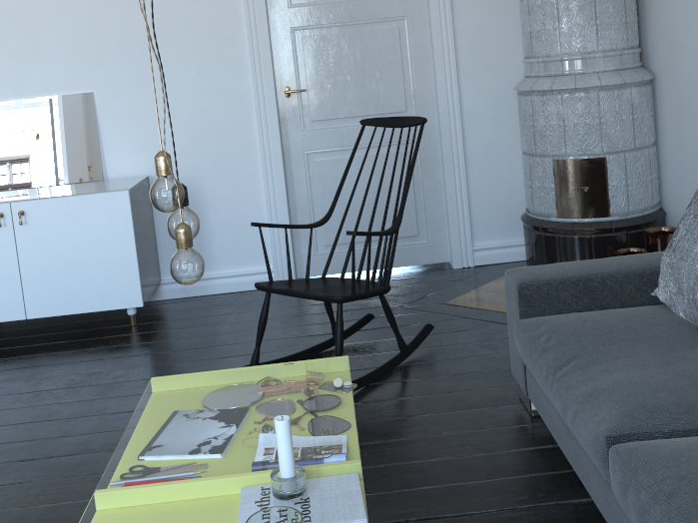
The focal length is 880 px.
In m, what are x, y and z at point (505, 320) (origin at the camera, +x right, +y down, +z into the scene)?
(0.73, 0.27, 4.19)

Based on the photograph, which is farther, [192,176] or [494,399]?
[192,176]

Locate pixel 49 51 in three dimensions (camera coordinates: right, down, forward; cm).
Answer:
(-169, -118, 484)

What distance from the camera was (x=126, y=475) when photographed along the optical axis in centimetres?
868

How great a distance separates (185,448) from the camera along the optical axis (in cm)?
912

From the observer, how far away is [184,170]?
503 centimetres

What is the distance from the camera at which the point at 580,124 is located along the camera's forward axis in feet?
14.4

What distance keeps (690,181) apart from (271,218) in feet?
7.44

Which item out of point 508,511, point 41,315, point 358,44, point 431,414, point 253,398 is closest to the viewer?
point 508,511

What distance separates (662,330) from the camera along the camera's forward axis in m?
2.71

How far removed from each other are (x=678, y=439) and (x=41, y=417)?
2509 mm

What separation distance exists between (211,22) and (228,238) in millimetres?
1243

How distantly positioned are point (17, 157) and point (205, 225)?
1120 millimetres

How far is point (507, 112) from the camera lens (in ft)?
16.5

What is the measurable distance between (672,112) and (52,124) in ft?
11.0

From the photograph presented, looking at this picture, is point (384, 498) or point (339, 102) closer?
point (384, 498)

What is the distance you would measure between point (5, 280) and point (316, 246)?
1.71 m

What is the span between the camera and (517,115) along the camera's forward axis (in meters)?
5.03

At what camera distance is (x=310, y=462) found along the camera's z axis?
1019 centimetres

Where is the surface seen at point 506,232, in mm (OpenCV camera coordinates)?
(926, -176, 5188)

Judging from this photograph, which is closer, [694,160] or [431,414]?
[431,414]

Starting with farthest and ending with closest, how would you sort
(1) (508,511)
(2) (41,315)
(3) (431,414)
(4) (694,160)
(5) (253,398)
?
(5) (253,398) → (2) (41,315) → (4) (694,160) → (3) (431,414) → (1) (508,511)

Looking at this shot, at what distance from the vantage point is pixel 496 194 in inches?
202
